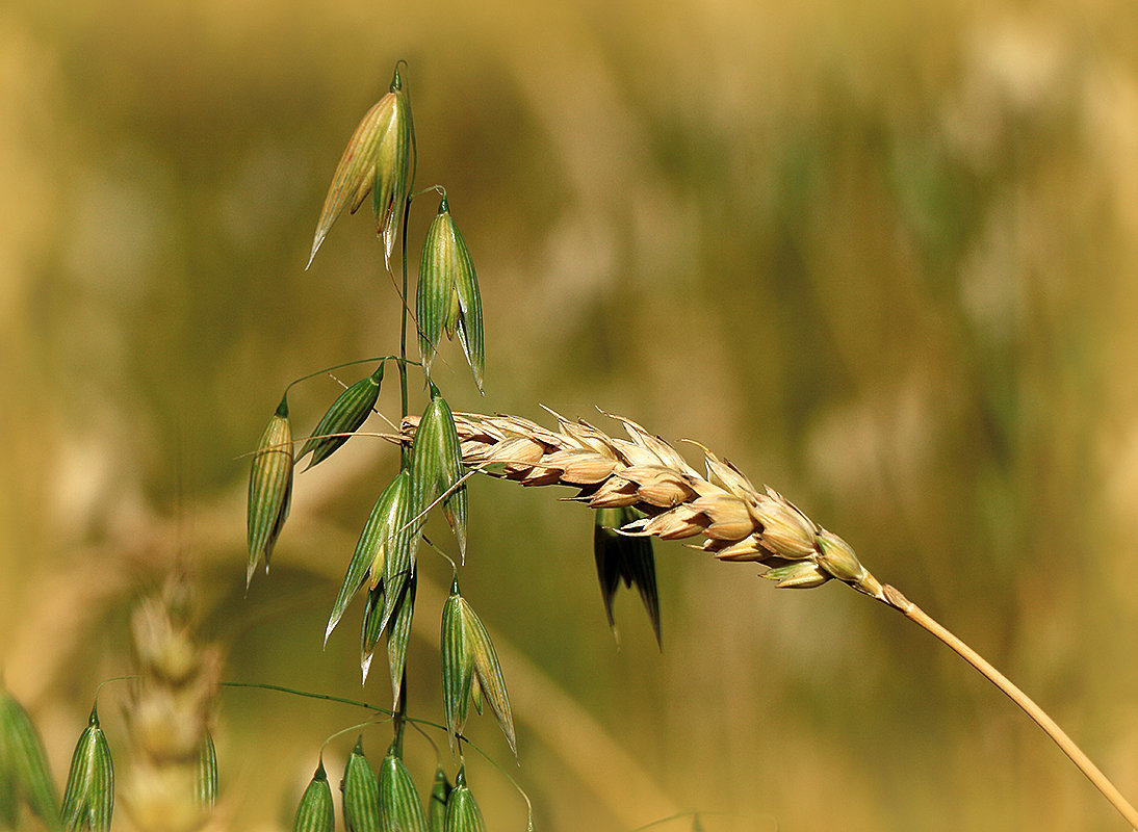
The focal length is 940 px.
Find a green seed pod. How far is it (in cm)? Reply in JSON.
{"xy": [376, 169], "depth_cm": 13.1}
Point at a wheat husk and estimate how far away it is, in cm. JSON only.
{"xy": [662, 493], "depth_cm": 12.4}
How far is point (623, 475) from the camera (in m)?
0.126
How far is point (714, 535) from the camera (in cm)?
12.2
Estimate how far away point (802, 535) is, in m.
0.121
